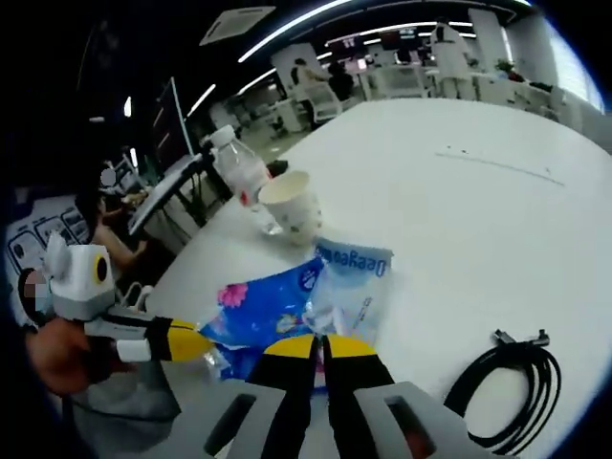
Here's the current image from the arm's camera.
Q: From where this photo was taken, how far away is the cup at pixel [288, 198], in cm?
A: About 21.2 centimeters.
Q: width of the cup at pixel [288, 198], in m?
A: About 0.053 meters.
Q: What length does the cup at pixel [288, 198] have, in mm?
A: About 91 millimeters.
